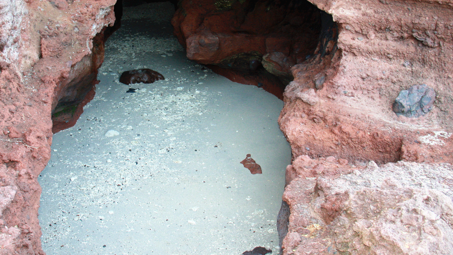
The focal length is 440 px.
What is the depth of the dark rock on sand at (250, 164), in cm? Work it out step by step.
Edges: (245, 158), (261, 173)
Actual size: about 21.7 cm
Apparent size = sqrt((261 - 245)^2 + (173 - 158)^2) = 22 px
Distance from the camera = focal length * actual size / apparent size = 440 * 21.7 / 22 = 434.0 cm
